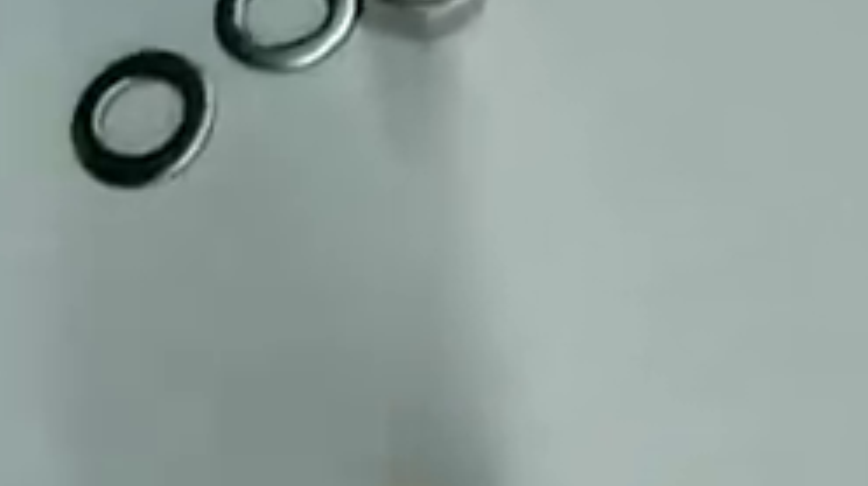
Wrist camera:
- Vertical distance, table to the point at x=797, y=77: 0.0cm
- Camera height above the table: 14.7cm
